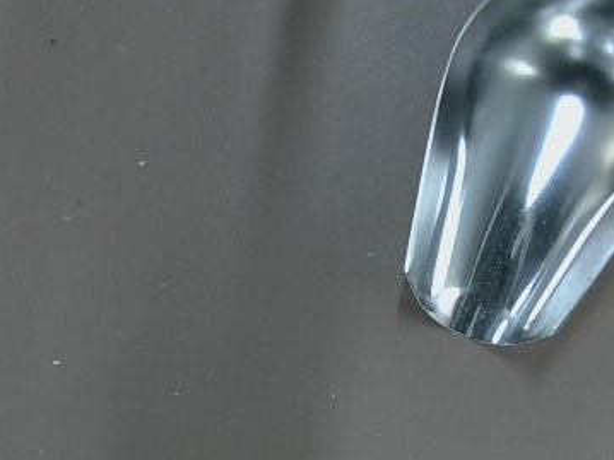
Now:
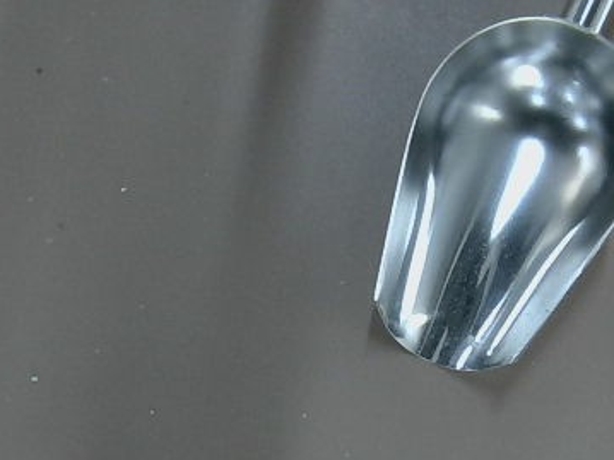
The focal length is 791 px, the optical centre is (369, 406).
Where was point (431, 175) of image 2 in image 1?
[463, 138]
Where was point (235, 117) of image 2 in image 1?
[255, 83]
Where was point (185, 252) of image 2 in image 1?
[207, 227]
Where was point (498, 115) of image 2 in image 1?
[533, 71]
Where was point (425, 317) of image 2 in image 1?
[457, 290]
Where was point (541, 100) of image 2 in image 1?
[579, 52]
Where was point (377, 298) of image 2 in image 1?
[407, 270]
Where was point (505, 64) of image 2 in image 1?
[540, 15]
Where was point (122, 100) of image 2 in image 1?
[138, 69]
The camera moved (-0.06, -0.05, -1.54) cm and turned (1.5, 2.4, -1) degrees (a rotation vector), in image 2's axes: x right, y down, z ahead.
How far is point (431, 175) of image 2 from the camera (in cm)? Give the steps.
Same point in image 1: (463, 138)
Lens distortion: small
Without the rotation = (463, 138) rotated by (-1.5, -2.4, 1) degrees = (433, 163)
Parallax in y = 163 − 175 = -12 px
Pixels from centre = 163 − 406 = -243 px
Depth = (focal length × move down − pixels from centre × move ahead) / parallax = (791 × (-0.05) − (-243) × (-1.54)) / (-12) = (-39.55 − 374.22) / (-12) = -413.77 / (-12) = 34.5 cm
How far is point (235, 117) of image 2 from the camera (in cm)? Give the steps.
Same point in image 1: (255, 83)
Lens distortion: small
Without the rotation = (255, 83) rotated by (-1.5, -2.4, 1) degrees = (228, 103)
Parallax in y = 103 − 117 = -14 px
Pixels from centre = 103 − 406 = -303 px
Depth = (focal length × move down − pixels from centre × move ahead) / parallax = (791 × (-0.05) − (-303) × (-1.54)) / (-14) = (-39.55 − 466.62) / (-14) = -506.17 / (-14) = 36.2 cm
